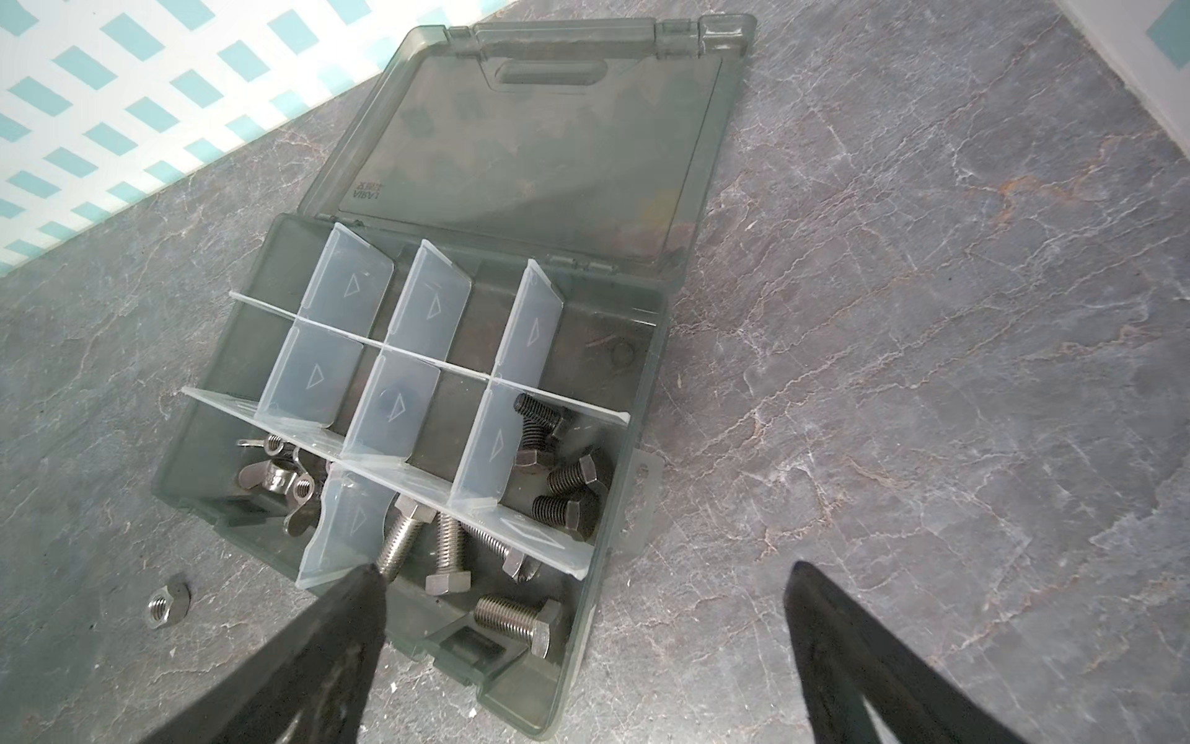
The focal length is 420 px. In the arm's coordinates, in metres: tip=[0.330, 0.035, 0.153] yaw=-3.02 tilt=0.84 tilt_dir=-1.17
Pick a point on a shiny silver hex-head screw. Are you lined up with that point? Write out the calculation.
Shiny silver hex-head screw: at (506, 615)
Where the gripper would land, going straight down: (658, 544)
Gap right in the image: about -0.079 m
Gap up in the image: about -0.033 m
Image right, in the arm's axes = (cos(yaw), sin(yaw)) = (cos(-3.02), sin(-3.02)) = (-0.993, -0.121)
Image up, in the arm's axes = (-sin(yaw), cos(yaw)) = (0.121, -0.993)
Move = gap right * image right + gap up * image up = -0.079 * (-0.993, -0.121) + (-0.033) * (0.121, -0.993) = (0.074, 0.042) m
Goal = tip + move = (0.330, 0.035) + (0.074, 0.042) = (0.404, 0.077) m
Distance to move = sqrt(0.074^2 + 0.042^2) = 0.085 m
Lined up (within 0.02 m)? 0.085 >= 0.02, so no
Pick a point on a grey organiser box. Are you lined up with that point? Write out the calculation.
Grey organiser box: at (473, 267)
Where the gripper would land, going straight down: (658, 544)
Gap right in the image: about -0.105 m
Gap up in the image: about 0.156 m
Image right, in the arm's axes = (cos(yaw), sin(yaw)) = (cos(-3.02), sin(-3.02)) = (-0.993, -0.121)
Image up, in the arm's axes = (-sin(yaw), cos(yaw)) = (0.121, -0.993)
Move = gap right * image right + gap up * image up = -0.105 * (-0.993, -0.121) + 0.156 * (0.121, -0.993) = (0.123, -0.142) m
Goal = tip + move = (0.330, 0.035) + (0.123, -0.142) = (0.453, -0.107) m
Distance to move = sqrt(0.123^2 + (-0.142)^2) = 0.188 m
Lined up (within 0.02 m)? 0.188 >= 0.02, so no
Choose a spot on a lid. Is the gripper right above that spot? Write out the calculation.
Lid: at (535, 141)
Where the gripper would land, going straight down: (658, 544)
Gap right in the image: about -0.075 m
Gap up in the image: about 0.265 m
Image right, in the arm's axes = (cos(yaw), sin(yaw)) = (cos(-3.02), sin(-3.02)) = (-0.993, -0.121)
Image up, in the arm's axes = (-sin(yaw), cos(yaw)) = (0.121, -0.993)
Move = gap right * image right + gap up * image up = -0.075 * (-0.993, -0.121) + 0.265 * (0.121, -0.993) = (0.107, -0.254) m
Goal = tip + move = (0.330, 0.035) + (0.107, -0.254) = (0.437, -0.219) m
Distance to move = sqrt(0.107^2 + (-0.254)^2) = 0.276 m
Lined up (within 0.02 m)? 0.276 >= 0.02, so no
